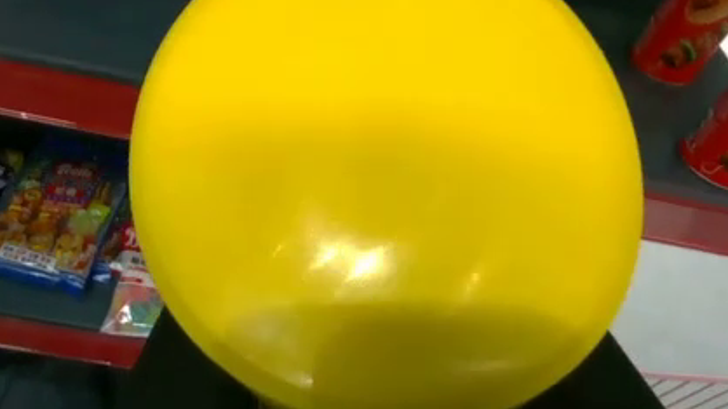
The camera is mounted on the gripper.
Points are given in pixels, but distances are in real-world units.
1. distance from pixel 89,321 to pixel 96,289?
4.2cm
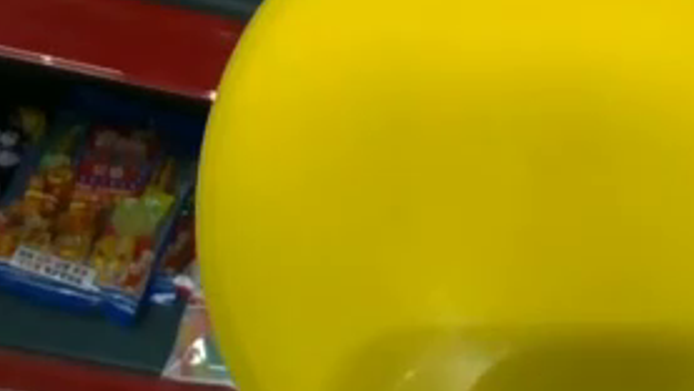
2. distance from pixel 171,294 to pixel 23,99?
28.2cm
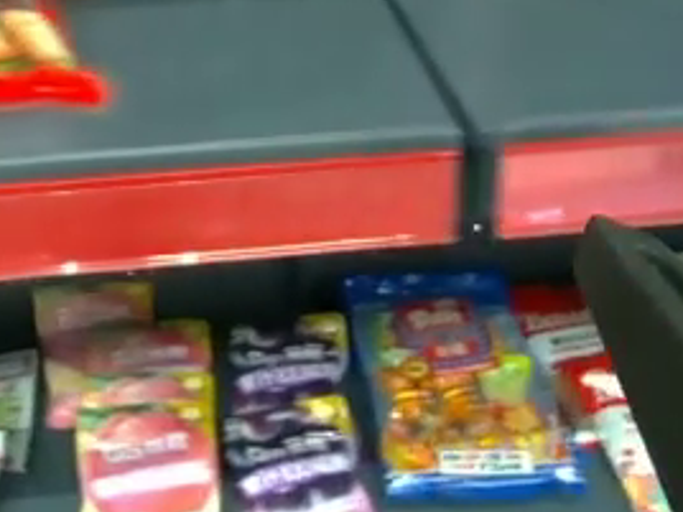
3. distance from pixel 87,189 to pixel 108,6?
14.9cm
